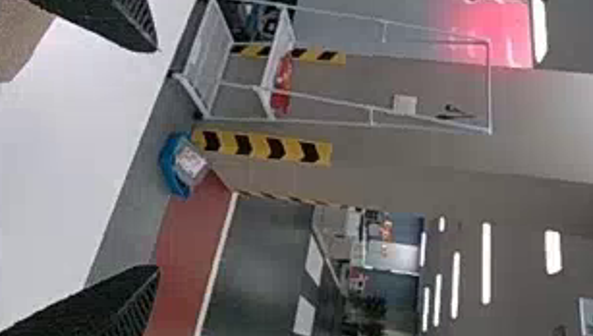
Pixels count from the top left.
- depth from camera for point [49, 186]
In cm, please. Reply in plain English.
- Point [49, 186] is at a depth of 43.0 cm.
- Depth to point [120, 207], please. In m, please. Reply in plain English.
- Point [120, 207] has a depth from the camera of 1.886 m.
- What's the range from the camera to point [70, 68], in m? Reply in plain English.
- From where the picture was taken, point [70, 68] is about 0.434 m away.
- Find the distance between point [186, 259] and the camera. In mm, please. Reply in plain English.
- Along the camera's viewing axis, point [186, 259] is 2583 mm out.
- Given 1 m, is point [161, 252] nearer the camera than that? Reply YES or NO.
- NO
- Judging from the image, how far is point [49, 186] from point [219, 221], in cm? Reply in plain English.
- The distance separating point [49, 186] and point [219, 221] is roughly 262.2 cm.
